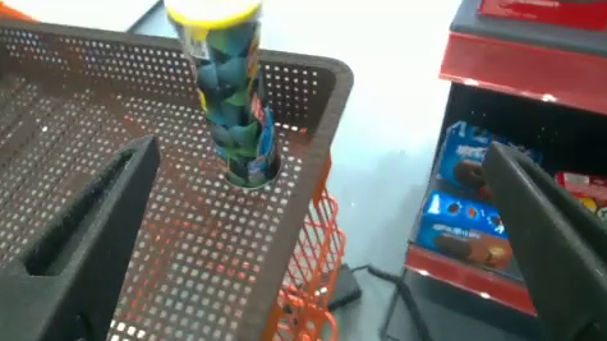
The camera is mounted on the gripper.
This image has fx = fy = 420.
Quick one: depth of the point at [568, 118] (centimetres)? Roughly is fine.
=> Approximately 66 centimetres.
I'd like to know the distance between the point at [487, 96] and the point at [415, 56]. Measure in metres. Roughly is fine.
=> Approximately 1.06 metres.
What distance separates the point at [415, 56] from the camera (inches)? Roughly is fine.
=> Approximately 67 inches.
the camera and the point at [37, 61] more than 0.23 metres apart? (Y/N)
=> Y.
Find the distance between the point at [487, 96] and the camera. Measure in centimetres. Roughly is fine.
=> Approximately 70 centimetres.
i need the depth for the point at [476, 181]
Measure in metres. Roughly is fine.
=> Approximately 0.69 metres.
